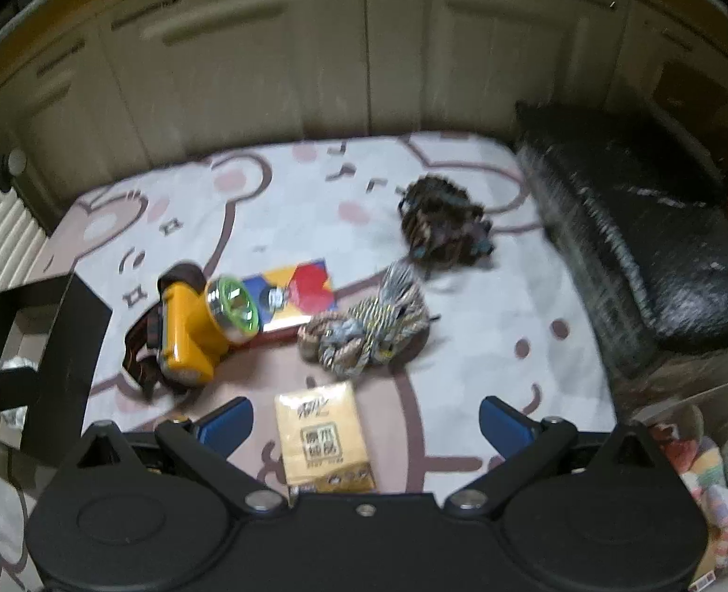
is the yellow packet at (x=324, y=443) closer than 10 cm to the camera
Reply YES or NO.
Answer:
NO
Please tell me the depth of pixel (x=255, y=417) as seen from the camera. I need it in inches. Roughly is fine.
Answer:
Depth: 9 in.
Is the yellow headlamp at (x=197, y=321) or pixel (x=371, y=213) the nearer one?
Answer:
The closer one is the yellow headlamp at (x=197, y=321).
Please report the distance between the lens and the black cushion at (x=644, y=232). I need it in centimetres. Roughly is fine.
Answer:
Its depth is about 24 cm.
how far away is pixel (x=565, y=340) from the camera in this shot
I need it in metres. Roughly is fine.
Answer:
I'd estimate 0.27 m.
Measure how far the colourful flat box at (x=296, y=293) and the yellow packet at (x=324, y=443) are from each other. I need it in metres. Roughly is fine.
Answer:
~0.13 m
